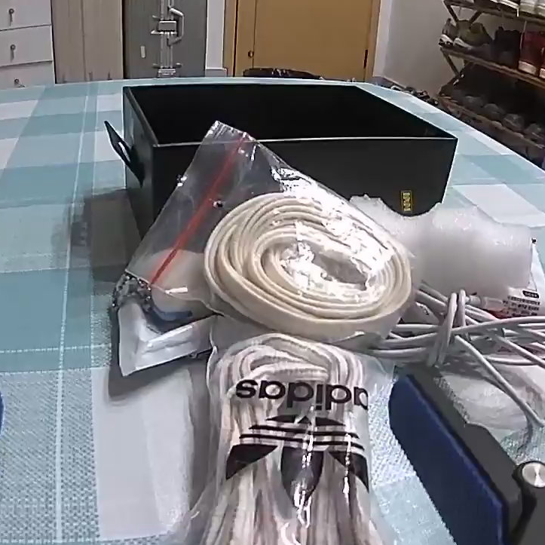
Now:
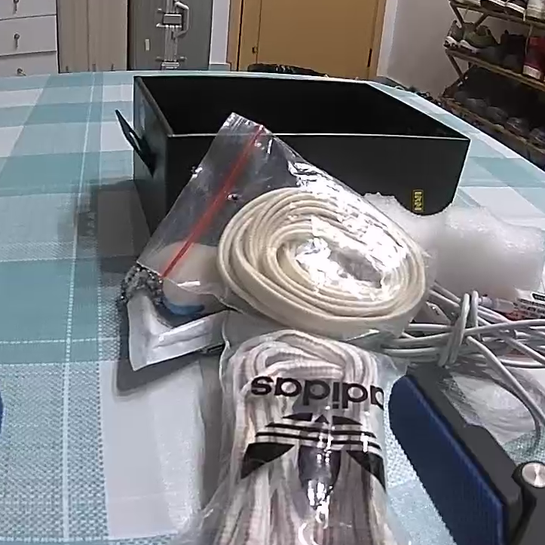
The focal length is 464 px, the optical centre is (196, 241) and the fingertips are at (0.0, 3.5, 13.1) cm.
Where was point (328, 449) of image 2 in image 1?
[310, 450]
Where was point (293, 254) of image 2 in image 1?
[278, 259]
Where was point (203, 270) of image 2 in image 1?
[190, 276]
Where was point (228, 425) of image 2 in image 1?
[214, 428]
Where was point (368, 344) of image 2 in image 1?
[355, 346]
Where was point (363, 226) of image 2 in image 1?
[348, 229]
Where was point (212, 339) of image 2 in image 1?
[200, 344]
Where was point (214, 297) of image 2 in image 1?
[201, 303]
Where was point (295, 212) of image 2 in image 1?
[279, 218]
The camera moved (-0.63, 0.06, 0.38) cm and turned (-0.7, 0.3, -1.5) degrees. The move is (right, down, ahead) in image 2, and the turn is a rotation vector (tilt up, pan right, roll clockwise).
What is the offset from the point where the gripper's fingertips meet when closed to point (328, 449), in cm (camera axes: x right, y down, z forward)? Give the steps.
Same point in image 1: (310, 450)
Lens distortion: too large to triangulate
Depth by eye ≈ 11.3 cm
Right of the camera ≈ 3.6 cm
Down from the camera ≈ 5.6 cm
Offset = (right, down, depth) − fingertips = (3.6, 5.6, 11.3) − (0.0, 3.5, 13.1) = (3.6, 2.1, -1.8) cm
Would closing now pinch that exact spot? maybe
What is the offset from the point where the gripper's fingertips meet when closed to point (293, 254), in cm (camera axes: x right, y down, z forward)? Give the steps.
Same point in image 1: (278, 259)
Lens distortion: small
With the camera's turn undone = (278, 259) rotated by (0.7, -0.3, 1.5) degrees = (275, 255)
Shift in x = 275 − 293 = -18 px
Pixels from centre = 275 − 196 = 79 px
Depth = (focal length × move right − pixels from centre × move ahead) / shift = (464 × (-0.63) − 79 × 0.38) / (-18) = (-292.32 − 30.02) / (-18) = -322.34 / (-18) = 17.9 cm
Right of the camera = (x − centre x) × depth / focal length = (293 − 196) × 17.9 / 464 = 3.7 cm
Down from the camera = (y − centre y) × depth / focal length = (254 − 241) × 17.9 / 464 = 0.5 cm
Offset = (right, down, depth) − fingertips = (3.7, 0.5, 17.9) − (0.0, 3.5, 13.1) = (3.7, -3.0, 4.8) cm
Would closing now pinch that exact spot? no
